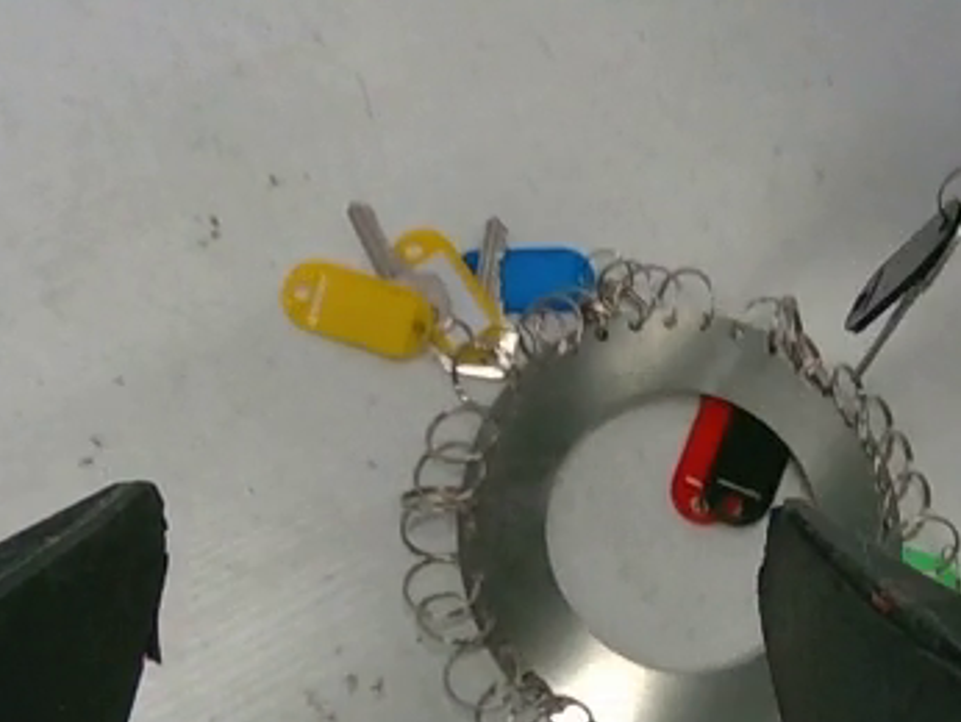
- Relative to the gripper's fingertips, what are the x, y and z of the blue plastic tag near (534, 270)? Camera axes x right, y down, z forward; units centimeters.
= (1.8, -5.5, 20.7)
